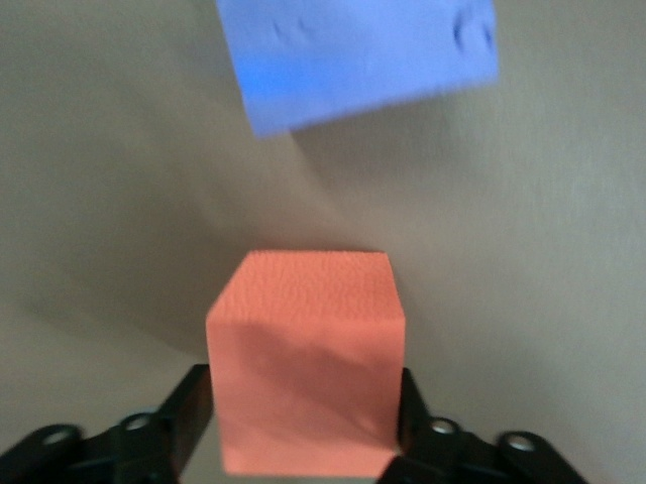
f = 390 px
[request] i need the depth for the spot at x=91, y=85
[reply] around 0.146 m
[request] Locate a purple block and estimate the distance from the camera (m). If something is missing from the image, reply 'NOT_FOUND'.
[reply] x=363, y=56, 0.086 m
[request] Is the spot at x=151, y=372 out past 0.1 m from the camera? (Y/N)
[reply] Y
